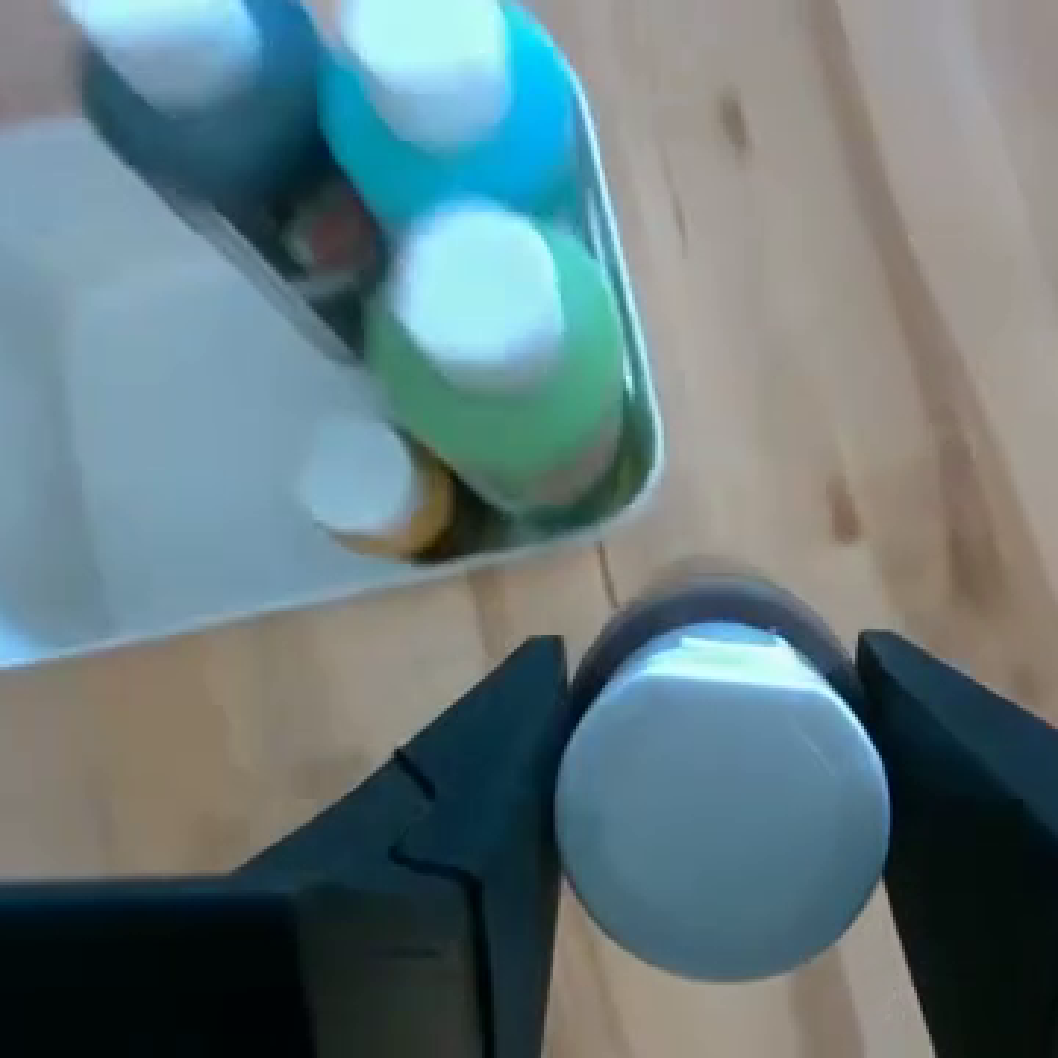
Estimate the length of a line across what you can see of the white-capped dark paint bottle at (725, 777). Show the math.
Physical size ≈ 2.8 cm
Edge pixels: (556, 777), (886, 777)
Size in the image = 886 - 556 = 330 px
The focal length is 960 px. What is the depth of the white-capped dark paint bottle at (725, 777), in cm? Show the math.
Distance from the camera = focal length * physical size / size in the image = 960 * 2.8 / 330 = 8.1 cm
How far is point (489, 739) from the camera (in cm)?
7.7
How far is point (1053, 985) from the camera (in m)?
0.065
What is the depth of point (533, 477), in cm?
19.8
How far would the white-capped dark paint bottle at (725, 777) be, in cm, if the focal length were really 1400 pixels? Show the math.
Distance from the camera = focal length * physical size / size in the image = 1400 * 2.8 / 330 = 11.9 cm
